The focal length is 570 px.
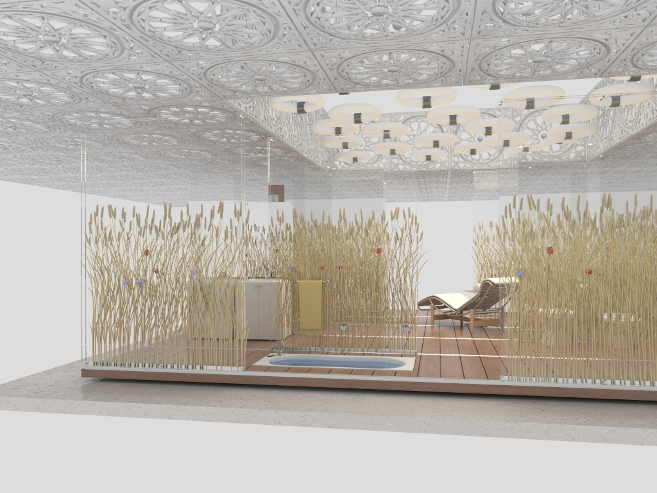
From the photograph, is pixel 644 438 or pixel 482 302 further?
pixel 482 302

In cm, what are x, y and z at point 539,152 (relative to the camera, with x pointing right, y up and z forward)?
(192, 86, 519)

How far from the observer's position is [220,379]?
5.79 meters

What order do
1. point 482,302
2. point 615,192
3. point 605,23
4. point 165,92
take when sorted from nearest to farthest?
point 605,23
point 615,192
point 165,92
point 482,302

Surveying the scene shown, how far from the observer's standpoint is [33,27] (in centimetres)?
397

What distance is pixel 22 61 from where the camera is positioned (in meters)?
4.68

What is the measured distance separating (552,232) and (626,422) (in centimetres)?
169

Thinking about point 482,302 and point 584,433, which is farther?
point 482,302

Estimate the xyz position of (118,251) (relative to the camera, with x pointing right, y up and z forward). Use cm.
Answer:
(-221, -6, 599)

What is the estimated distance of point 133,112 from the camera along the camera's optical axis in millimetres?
6441

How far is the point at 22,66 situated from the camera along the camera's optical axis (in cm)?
484

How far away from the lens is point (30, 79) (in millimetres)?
5185

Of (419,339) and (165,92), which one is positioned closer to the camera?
(165,92)

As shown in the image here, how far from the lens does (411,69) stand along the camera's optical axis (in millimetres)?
4960

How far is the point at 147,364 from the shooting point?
592cm

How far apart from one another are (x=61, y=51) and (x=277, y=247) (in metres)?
3.28

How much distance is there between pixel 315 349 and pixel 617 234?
353cm

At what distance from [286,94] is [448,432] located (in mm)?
3535

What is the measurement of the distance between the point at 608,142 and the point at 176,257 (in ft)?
14.0

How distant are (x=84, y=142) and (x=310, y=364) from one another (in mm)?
3418

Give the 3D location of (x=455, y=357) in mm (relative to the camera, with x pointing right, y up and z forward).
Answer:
(1438, -1256, 6458)

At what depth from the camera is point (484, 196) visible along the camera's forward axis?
10.1m

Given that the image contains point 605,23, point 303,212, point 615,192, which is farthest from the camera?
point 303,212
